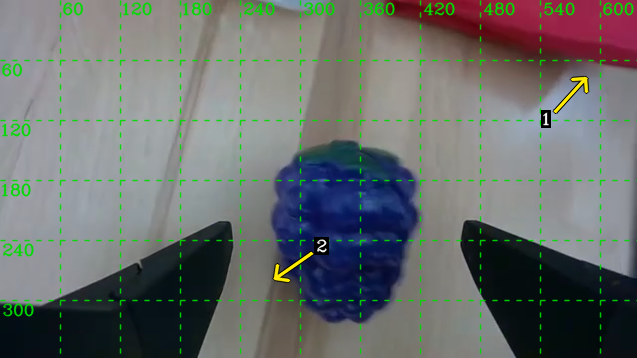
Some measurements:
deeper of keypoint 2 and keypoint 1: keypoint 1
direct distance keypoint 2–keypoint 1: 191 millimetres
